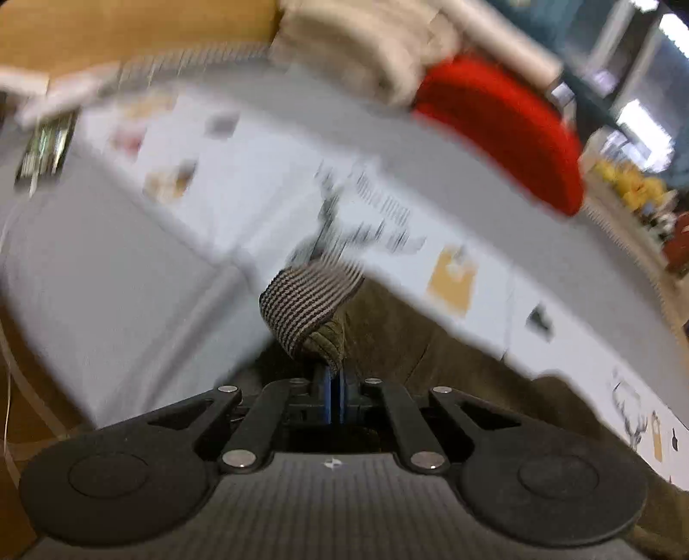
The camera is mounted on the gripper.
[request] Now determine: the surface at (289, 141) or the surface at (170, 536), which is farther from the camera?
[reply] the surface at (289, 141)
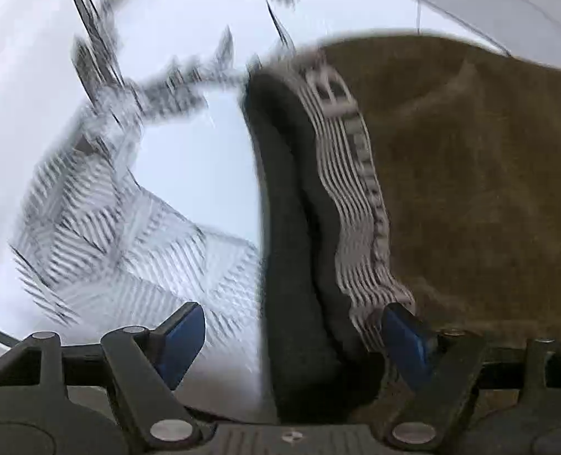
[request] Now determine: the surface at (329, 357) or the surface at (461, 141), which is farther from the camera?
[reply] the surface at (461, 141)
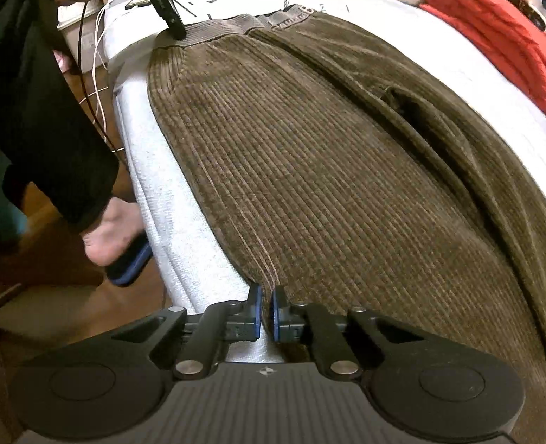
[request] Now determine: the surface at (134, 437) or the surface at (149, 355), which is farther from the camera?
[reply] the surface at (149, 355)
